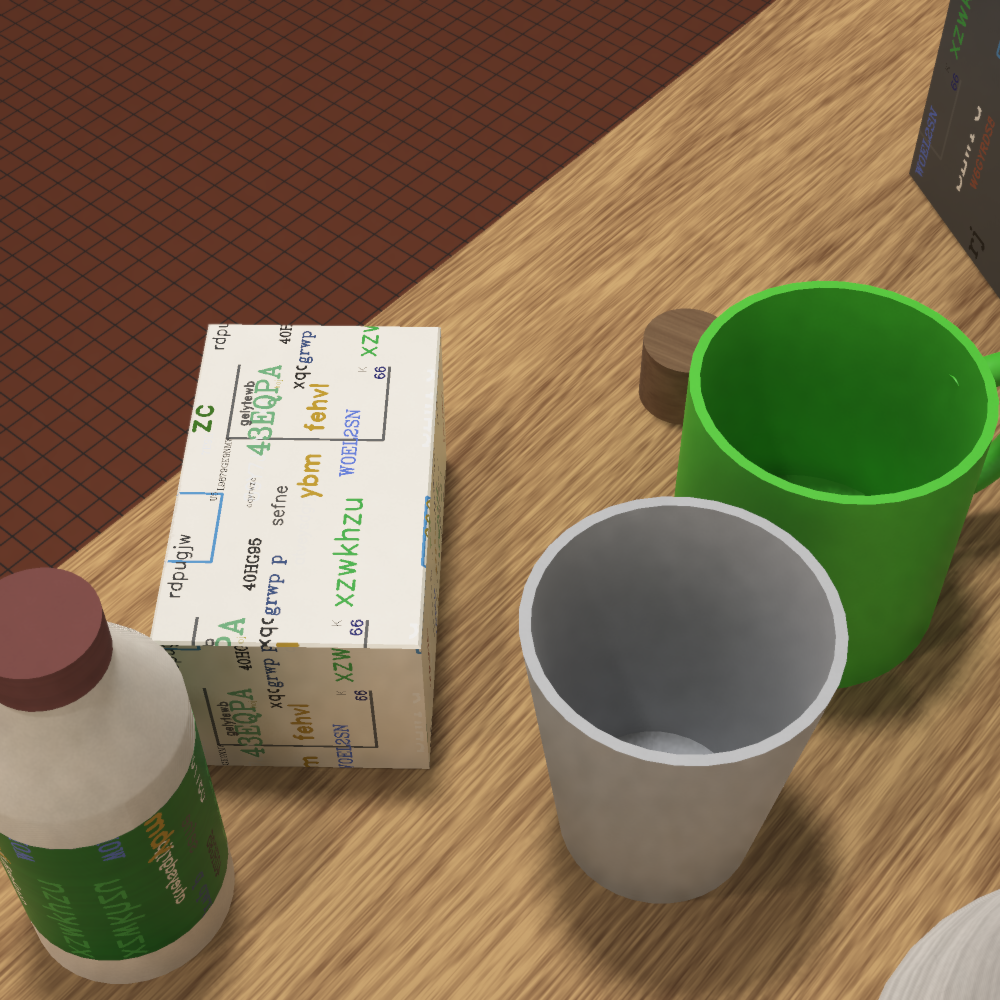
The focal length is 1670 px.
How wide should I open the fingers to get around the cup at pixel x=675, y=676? 7.6 cm
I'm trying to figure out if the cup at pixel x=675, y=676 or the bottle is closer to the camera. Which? the bottle
